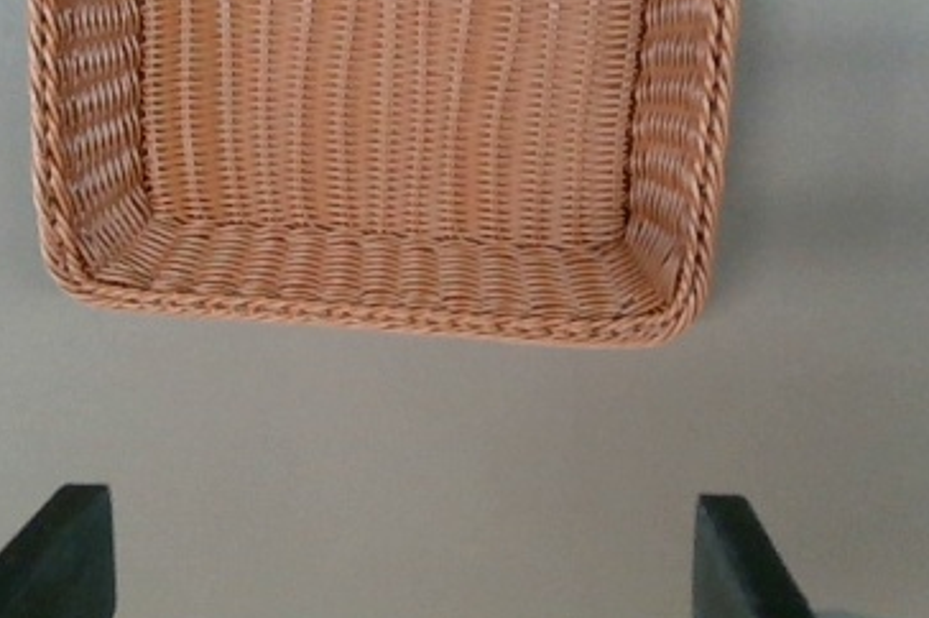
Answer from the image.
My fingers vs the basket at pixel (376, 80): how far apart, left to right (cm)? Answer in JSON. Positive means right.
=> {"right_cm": -4.0}
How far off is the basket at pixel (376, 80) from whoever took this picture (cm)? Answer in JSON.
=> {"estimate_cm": 54.4}
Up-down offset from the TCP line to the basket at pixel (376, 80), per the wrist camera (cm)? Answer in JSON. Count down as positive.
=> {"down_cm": -8.0}
